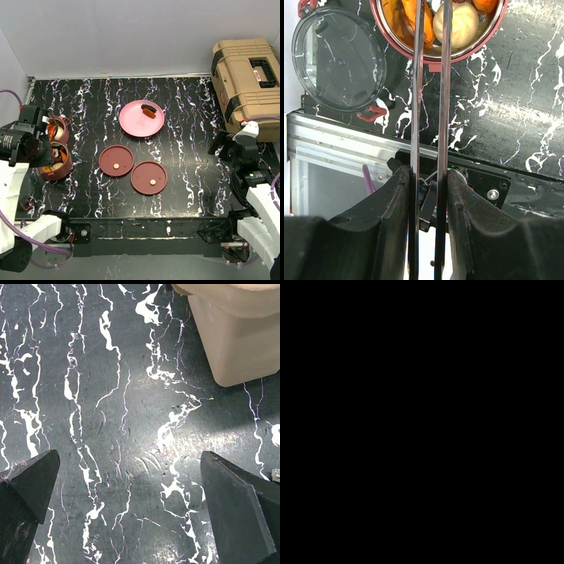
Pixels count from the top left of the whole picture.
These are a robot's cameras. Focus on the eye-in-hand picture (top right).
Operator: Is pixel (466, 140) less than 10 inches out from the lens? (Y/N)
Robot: N
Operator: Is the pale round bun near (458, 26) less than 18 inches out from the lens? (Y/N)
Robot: Y
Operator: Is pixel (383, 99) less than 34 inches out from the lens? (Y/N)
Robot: Y
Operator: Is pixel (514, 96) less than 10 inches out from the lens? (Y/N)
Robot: N
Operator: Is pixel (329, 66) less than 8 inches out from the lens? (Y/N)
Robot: N
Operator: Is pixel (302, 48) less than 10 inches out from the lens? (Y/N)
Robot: N
